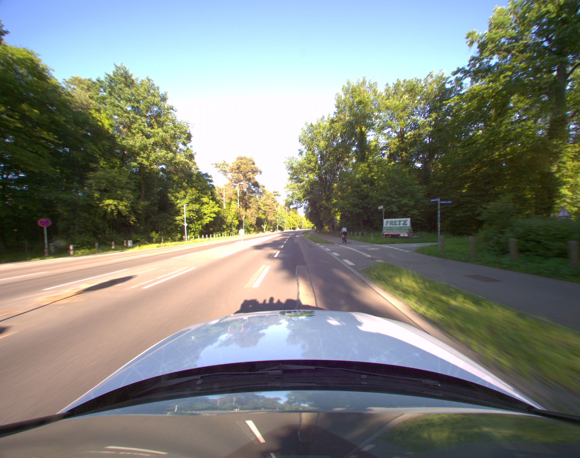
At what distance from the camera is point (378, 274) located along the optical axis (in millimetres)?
6652

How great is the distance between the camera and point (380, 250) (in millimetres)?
13689

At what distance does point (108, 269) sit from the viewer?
9042 mm

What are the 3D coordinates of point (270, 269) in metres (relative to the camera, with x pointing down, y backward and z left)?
(1.58, -8.31, 0.90)

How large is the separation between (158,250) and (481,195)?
3003 centimetres

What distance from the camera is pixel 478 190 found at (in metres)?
22.2

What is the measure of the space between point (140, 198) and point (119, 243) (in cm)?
963

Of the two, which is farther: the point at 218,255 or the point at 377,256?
the point at 218,255

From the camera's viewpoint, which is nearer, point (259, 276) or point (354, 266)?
point (259, 276)

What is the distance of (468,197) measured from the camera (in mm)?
20318

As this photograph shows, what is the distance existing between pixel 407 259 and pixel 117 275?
11828mm

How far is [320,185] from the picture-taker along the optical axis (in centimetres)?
4119

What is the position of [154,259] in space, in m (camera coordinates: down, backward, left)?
(1.73, -11.94, 7.69)

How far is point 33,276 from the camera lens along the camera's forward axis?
25.5 ft

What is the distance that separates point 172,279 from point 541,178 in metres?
27.1

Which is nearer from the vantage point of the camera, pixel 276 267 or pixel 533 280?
pixel 533 280

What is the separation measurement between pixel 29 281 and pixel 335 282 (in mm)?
9711

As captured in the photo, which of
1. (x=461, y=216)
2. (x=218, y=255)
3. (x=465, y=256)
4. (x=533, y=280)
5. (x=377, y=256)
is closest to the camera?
(x=533, y=280)

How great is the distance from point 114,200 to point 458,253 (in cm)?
2765

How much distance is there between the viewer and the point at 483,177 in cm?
2119

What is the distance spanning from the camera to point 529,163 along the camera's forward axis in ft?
60.0

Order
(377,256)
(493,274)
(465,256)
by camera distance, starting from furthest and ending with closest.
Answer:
1. (377,256)
2. (465,256)
3. (493,274)

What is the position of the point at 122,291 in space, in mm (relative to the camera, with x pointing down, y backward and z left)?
(1619, -5605, 4425)
